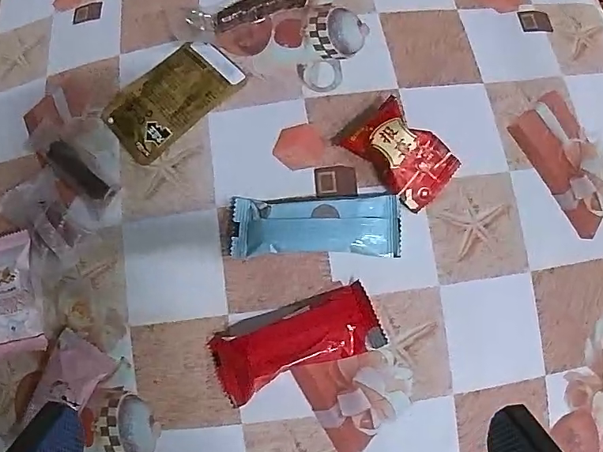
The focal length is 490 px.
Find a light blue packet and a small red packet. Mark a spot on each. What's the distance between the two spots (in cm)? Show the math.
Light blue packet: pixel (310, 224), depth ≈ 28.6 cm
Small red packet: pixel (416, 163), depth ≈ 28.4 cm
Offset in the image plane ≈ 7.5 cm
Depth offset = 28.6 - 28.4 = 0.2 cm
Total distance = √(offset in the image plane² + depth offset²) = √(7.5² + 0.2²) = 7.5 cm
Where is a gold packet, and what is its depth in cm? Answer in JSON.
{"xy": [197, 77], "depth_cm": 31.9}
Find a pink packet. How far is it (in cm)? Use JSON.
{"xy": [8, 295], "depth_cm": 28.7}
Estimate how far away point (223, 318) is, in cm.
29.5
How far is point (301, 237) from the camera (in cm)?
28.5
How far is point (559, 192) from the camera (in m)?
0.287
